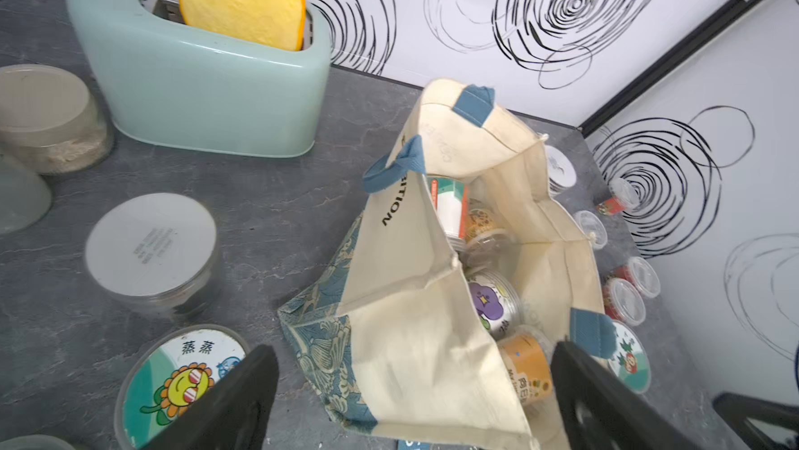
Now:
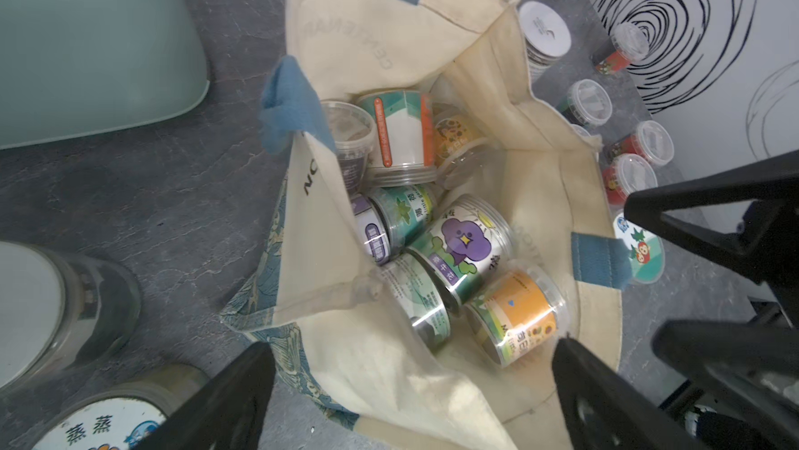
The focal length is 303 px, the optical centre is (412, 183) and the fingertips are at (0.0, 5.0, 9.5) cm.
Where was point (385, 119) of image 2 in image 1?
[437, 195]
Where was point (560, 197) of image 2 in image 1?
[562, 278]
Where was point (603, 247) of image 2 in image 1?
[595, 321]
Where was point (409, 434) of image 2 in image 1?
[428, 428]
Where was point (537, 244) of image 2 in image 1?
[541, 319]
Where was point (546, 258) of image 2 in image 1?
[548, 330]
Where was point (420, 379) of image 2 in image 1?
[460, 349]
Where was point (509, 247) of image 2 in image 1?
[518, 316]
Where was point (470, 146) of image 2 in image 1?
[493, 233]
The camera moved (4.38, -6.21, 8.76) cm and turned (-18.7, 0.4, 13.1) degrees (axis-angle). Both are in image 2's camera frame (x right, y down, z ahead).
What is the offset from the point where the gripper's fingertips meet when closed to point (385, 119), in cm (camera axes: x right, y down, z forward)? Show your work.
In image 1: (437, 195)
Lens distortion: small
With the camera's turn undone = (437, 195) rotated by (18.7, -0.4, -13.1) degrees = (426, 88)
Disparity in x = 426 - 385 = 41 px
Pixels from centre = 426 - 412 = 14 px
Depth = (focal length * move right - pixels from centre * move ahead) / disparity = (303 * 4.38 - 14 * 8.76) / 41 = (1327.14 - 122.64) / 41 = 1204.5 / 41 = 29.4 cm
Right of the camera ≈ -2.6 cm
Down from the camera ≈ -5.8 cm
Offset = (right, down, depth) - fingertips = (-2.6, -5.8, 29.4) - (0.0, 5.0, 9.5) = (-2.6, -10.8, 19.9) cm
Would the fingertips close on that exact spot? no
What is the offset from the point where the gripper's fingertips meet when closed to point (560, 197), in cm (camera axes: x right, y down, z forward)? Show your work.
In image 1: (562, 278)
Lens distortion: small, but non-square pixels can throw off triangulation
Depth ≈ 25.2 cm
Right of the camera = (x - centre x) * depth / focal length = (560 - 412) * 25.2 / 303 = 12.3 cm
Down from the camera = (y - centre y) * depth / focal length = (197 - 183) * 25.2 / 303 = 1.2 cm
Offset = (right, down, depth) - fingertips = (12.3, 1.2, 25.2) - (0.0, 5.0, 9.5) = (12.3, -3.8, 15.7) cm
Would the fingertips close on that exact spot? no
